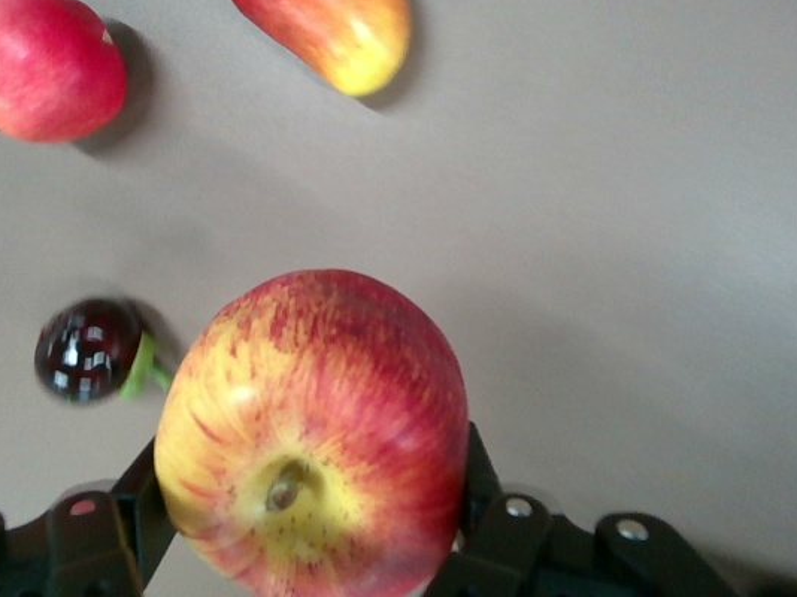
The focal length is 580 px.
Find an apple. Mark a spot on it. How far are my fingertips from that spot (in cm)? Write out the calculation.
Where the fingertips would meet: at (319, 463), depth ≈ 16.4 cm
Apple: at (315, 424), depth ≈ 11.5 cm
Ahead = object depth - fingertip depth = 11.5 - 16.4 = -4.9 cm
Right of the fingertips ≈ 0.2 cm
Down from the fingertips ≈ -2.7 cm
Straight-line distance = √(ahead² + right² + down²) = √((-4.9)² + 0.2² + (-2.7)²) = 5.6 cm
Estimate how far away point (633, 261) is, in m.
0.287
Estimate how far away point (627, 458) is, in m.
0.301
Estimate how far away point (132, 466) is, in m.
0.129
